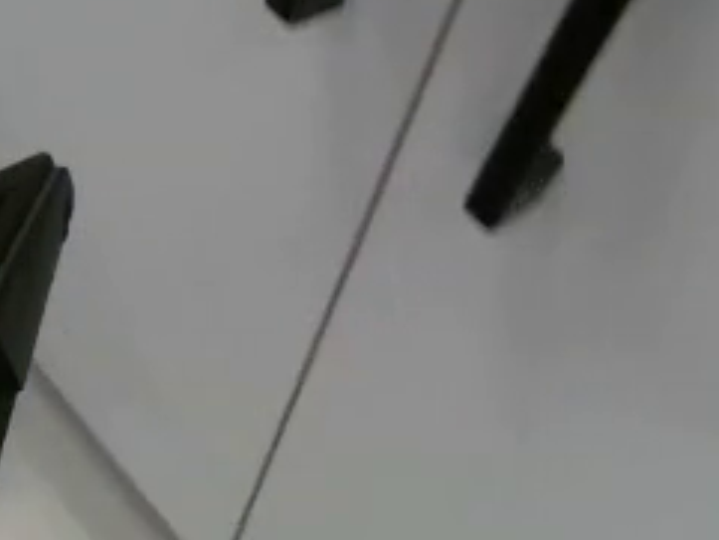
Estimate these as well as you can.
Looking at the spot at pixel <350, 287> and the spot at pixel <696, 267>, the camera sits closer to the spot at pixel <696, 267>.
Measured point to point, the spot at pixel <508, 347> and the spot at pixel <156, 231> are 212 mm apart.
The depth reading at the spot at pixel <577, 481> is 308 mm.
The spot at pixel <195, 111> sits 369 mm from the camera.
